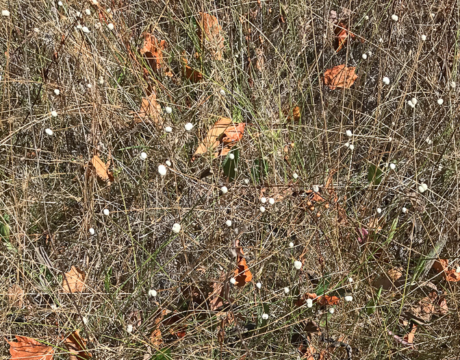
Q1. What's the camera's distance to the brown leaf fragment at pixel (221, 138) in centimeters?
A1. 113.4 centimeters.

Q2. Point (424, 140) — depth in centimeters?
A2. 118.6 centimeters.

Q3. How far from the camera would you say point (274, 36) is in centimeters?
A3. 136.4 centimeters.

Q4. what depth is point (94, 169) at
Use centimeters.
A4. 111.5 centimeters.

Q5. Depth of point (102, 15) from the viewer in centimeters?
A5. 122.9 centimeters.

